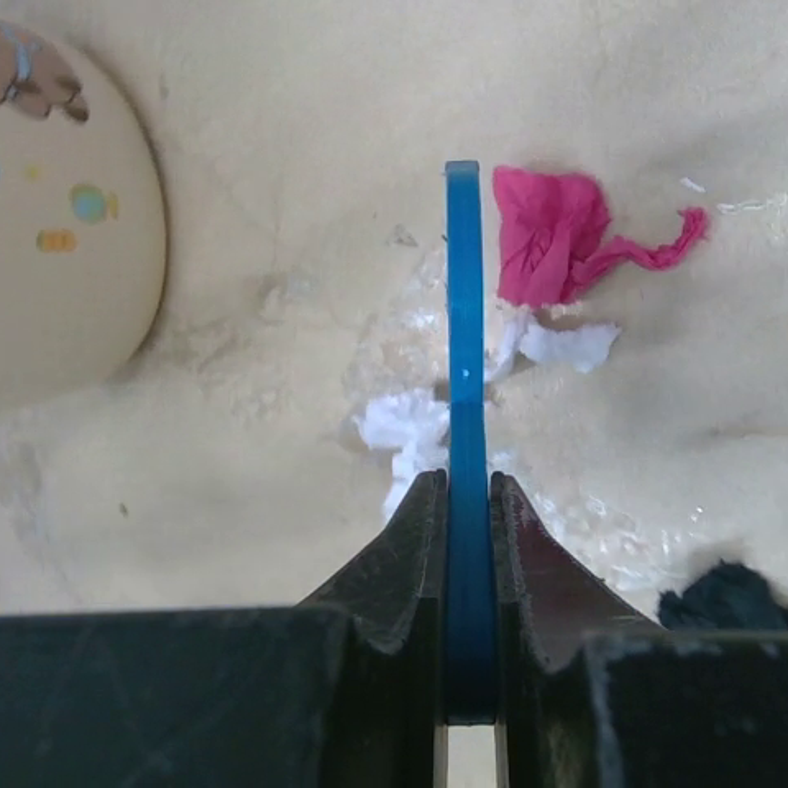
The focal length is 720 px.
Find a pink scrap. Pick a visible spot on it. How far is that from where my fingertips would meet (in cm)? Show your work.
Where the fingertips would meet: pixel (468, 530), depth ≈ 14.8 cm
Pink scrap: pixel (558, 261), depth ≈ 26.1 cm
Ahead = object depth - fingertip depth = 26.1 - 14.8 = 11.3 cm
Right of the fingertips ≈ 3.1 cm
Down from the fingertips ≈ -7.8 cm
Distance = √(ahead² + right² + down²) = √(11.3² + 3.1² + (-7.8)²) = 14.1 cm
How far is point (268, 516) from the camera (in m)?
0.397
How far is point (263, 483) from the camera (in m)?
0.394
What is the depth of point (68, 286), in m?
0.339
